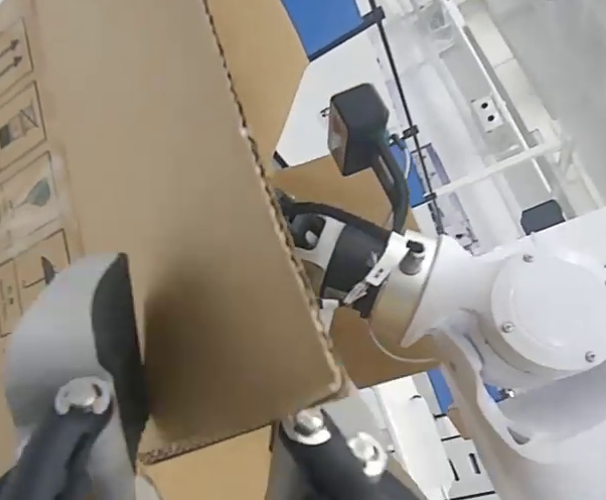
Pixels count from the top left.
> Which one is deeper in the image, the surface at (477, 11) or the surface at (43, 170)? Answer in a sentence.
Seen from the camera, of the surface at (43, 170) and the surface at (477, 11) the further one is the surface at (477, 11).
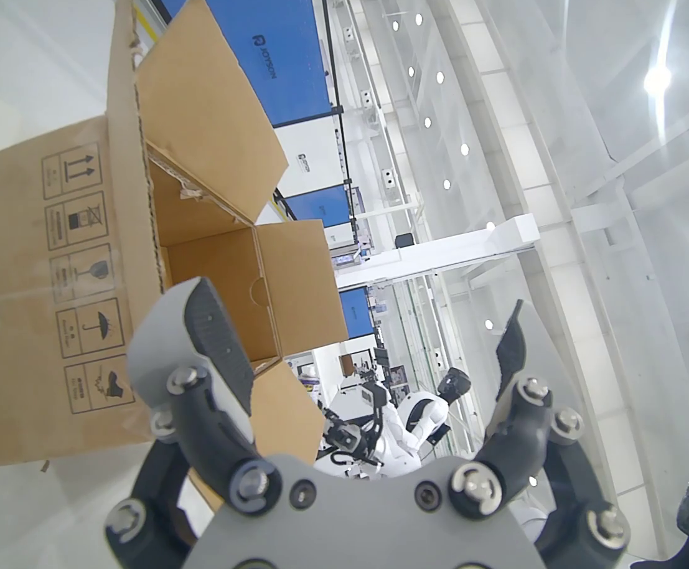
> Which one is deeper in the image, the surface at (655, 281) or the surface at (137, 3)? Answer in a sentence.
Seen from the camera, of the surface at (137, 3) and the surface at (655, 281) the further one is the surface at (655, 281).
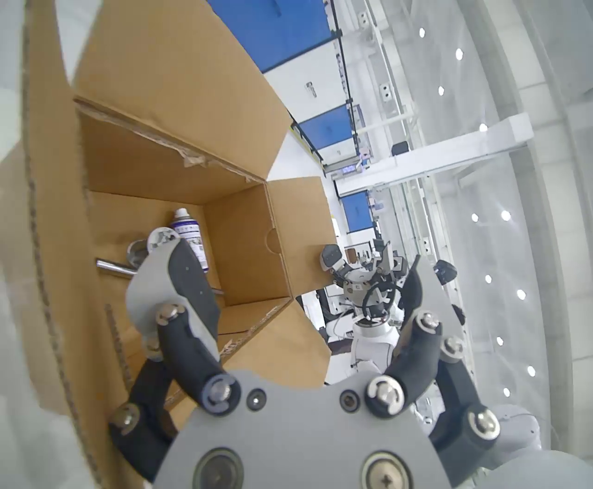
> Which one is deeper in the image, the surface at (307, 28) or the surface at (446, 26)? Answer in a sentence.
Seen from the camera, of the surface at (446, 26) and the surface at (307, 28) the further one is the surface at (446, 26).
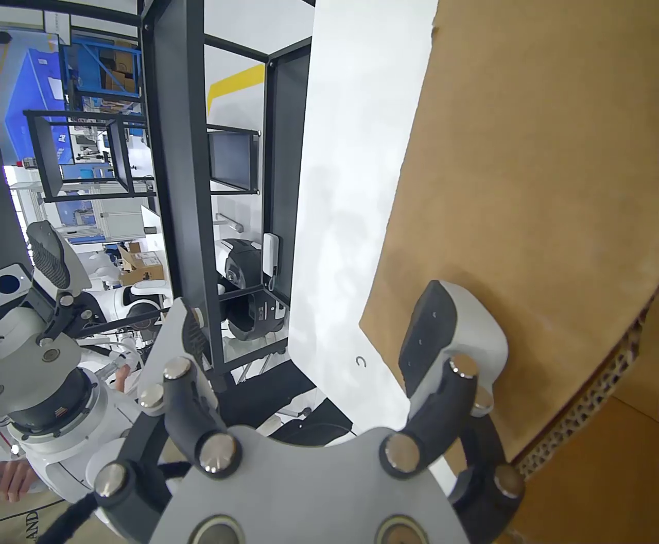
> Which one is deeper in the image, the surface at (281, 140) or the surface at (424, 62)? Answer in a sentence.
Seen from the camera, of the surface at (424, 62) and the surface at (281, 140) the further one is the surface at (281, 140).
